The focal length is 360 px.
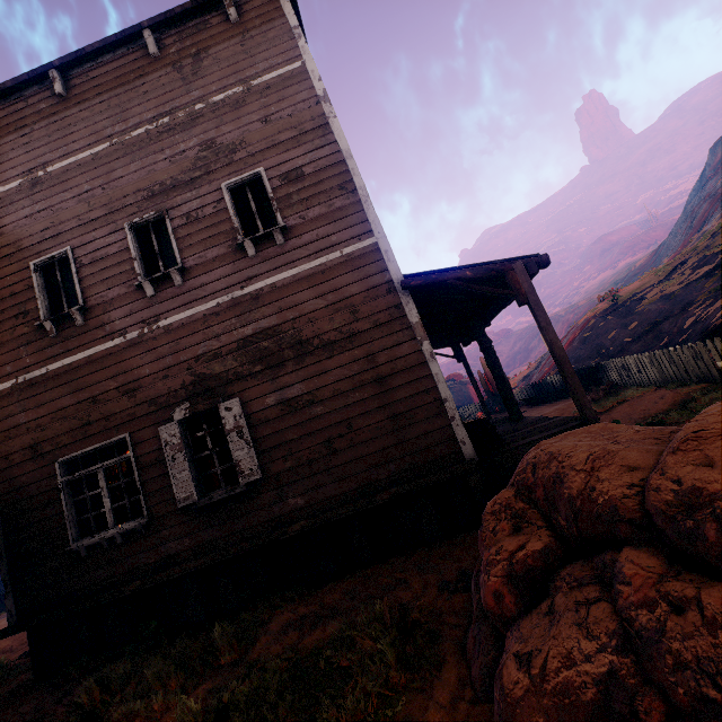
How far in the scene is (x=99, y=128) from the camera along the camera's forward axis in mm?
7305

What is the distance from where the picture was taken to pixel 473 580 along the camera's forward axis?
3160mm

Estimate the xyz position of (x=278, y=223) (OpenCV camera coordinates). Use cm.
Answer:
(-152, -251, 660)

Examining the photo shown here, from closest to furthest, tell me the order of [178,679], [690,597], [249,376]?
1. [690,597]
2. [178,679]
3. [249,376]

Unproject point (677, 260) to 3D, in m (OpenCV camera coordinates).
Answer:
(17.37, -5.54, 19.81)

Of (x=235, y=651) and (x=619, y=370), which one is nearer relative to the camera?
(x=235, y=651)

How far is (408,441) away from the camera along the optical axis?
5.73 m

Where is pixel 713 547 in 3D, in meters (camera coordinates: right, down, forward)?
(1.49, 0.79, 1.52)

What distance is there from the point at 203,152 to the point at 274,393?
4.89 metres

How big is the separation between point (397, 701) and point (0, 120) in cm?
1202

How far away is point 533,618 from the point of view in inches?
83.7

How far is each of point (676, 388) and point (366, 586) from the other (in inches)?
373

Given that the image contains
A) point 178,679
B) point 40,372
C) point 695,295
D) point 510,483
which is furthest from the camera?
point 695,295

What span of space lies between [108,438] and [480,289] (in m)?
6.79

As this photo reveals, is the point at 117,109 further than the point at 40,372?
Yes

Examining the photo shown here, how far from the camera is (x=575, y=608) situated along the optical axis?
74.5 inches

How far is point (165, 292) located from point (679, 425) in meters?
9.87

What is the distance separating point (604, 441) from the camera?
2.62 m

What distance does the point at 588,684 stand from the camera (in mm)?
1591

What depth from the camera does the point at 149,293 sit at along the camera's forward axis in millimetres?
6562

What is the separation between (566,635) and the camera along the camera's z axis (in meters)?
1.77

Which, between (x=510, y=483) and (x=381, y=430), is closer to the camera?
(x=510, y=483)

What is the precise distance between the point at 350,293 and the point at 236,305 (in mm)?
2047
